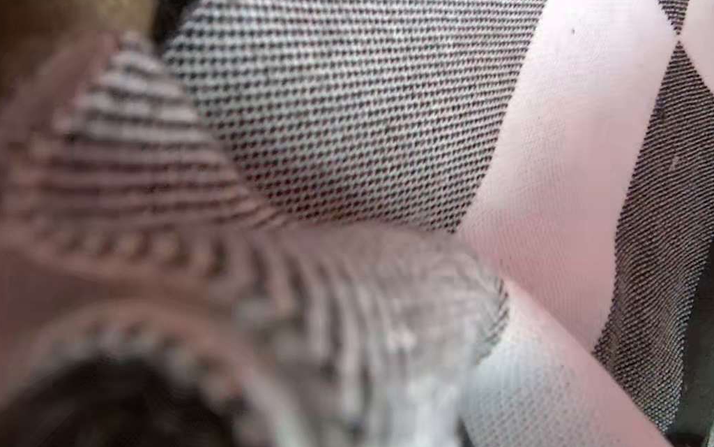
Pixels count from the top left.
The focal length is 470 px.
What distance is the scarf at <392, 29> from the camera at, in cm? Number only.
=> 9.6
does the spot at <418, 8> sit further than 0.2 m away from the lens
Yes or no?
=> No.
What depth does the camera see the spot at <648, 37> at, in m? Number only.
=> 0.163
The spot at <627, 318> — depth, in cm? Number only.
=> 16.9
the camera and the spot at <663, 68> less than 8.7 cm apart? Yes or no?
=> No.
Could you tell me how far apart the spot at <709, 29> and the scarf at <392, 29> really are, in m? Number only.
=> 0.192
